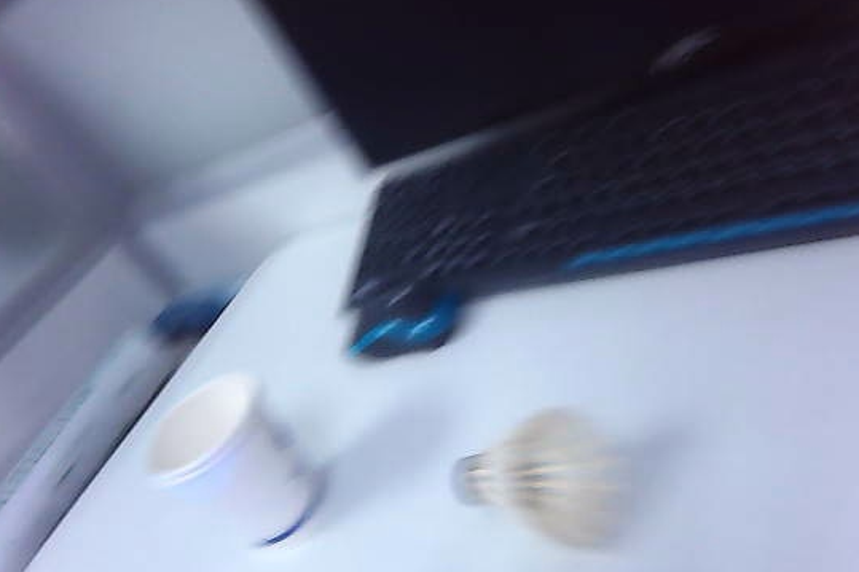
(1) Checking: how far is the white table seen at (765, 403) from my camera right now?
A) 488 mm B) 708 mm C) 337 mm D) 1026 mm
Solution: C
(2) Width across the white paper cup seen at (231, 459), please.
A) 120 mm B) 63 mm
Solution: B
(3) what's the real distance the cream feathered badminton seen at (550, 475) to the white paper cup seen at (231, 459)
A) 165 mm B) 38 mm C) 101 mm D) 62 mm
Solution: A
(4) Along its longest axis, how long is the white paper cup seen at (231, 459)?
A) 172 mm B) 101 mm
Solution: B
